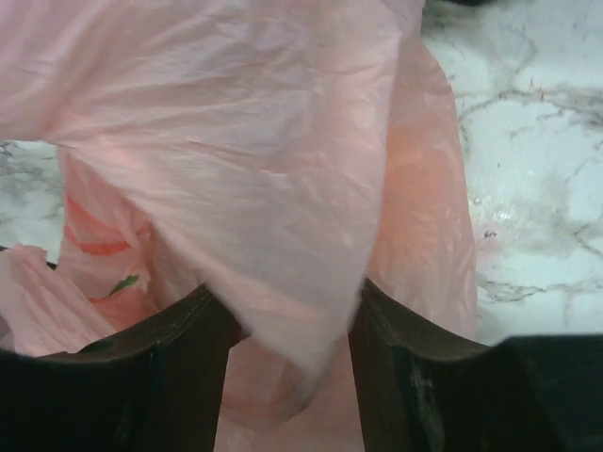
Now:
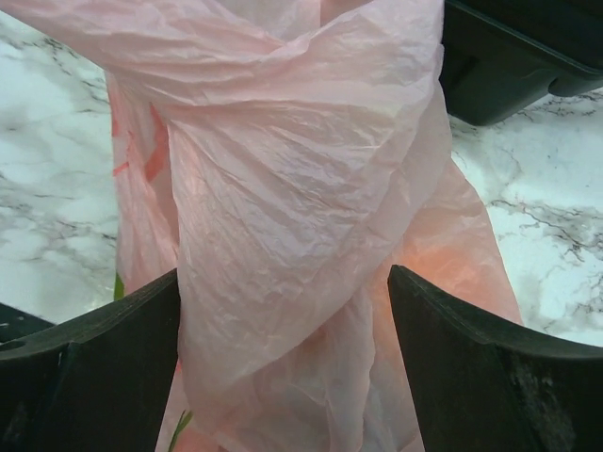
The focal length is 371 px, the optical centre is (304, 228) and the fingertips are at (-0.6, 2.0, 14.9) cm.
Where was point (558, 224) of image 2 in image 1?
[589, 108]
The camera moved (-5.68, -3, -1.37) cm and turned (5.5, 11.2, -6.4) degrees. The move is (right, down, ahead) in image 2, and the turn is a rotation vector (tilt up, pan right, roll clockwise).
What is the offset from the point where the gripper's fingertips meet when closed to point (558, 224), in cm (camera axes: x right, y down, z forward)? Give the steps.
Match in image 1: (589, 108)
Lens distortion: small
Without the rotation = (589, 108) rotated by (-5.5, -11.2, 6.4) degrees = (491, 182)
Disparity in x = 491 - 558 = -67 px
Pixels from centre = 491 - 304 = 187 px
Depth = (focal length * move right - pixels from centre * move ahead) / disparity = (371 * (-5.68) - 187 * (-1.37)) / (-67) = (-2107.28 - (-256.19)) / (-67) = -1851.09 / (-67) = 27.6 cm
Right of the camera ~ 19.2 cm
Down from the camera ~ -0.3 cm
From the fingertips = (right, down, depth) - fingertips = (19.2, -0.3, 27.6) - (-0.6, 2.0, 14.9) = (19.8, -2.3, 12.7) cm
Between the fingers? no
